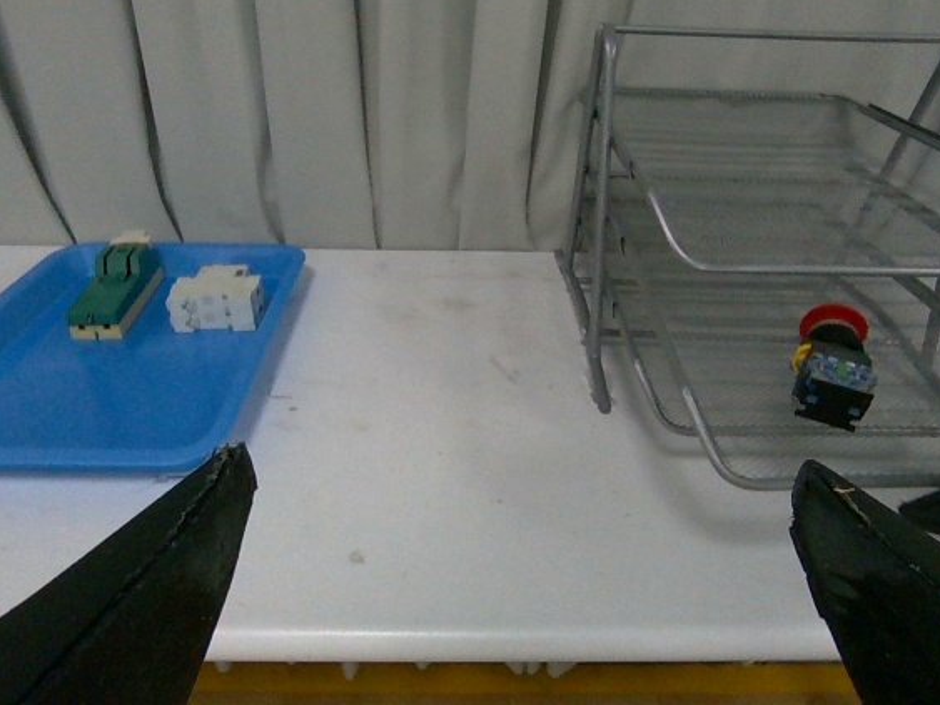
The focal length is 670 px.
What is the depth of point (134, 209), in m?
0.74
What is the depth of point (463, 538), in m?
0.42
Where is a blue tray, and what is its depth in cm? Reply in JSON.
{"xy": [15, 396], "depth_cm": 54.1}
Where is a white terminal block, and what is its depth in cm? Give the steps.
Position in the image: (221, 296)
Edges: (167, 299), (264, 297)
Size in the image = √((264 − 167)² + (299 − 297)²) = 97 px
Actual size ≈ 8.6 cm
Distance from the camera = focal length × actual size / size in the image = 670 × 8.6 / 97 = 59.4 cm
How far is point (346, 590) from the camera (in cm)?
38.4
